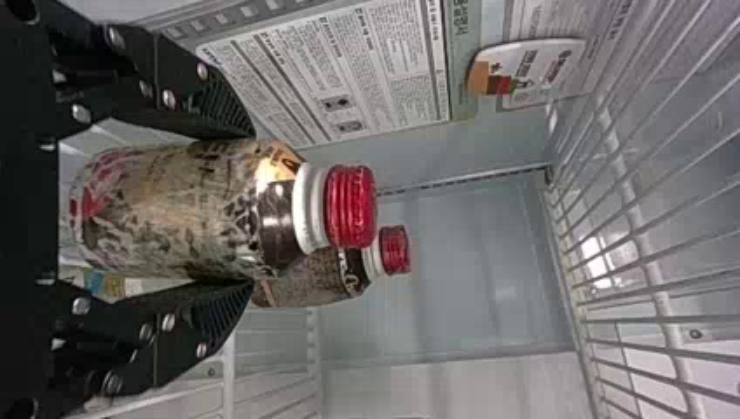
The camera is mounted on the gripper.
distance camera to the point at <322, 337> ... 437 mm
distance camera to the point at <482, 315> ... 409 mm
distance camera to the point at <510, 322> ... 401 mm
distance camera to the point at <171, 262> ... 155 mm
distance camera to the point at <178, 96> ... 129 mm
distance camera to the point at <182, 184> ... 149 mm
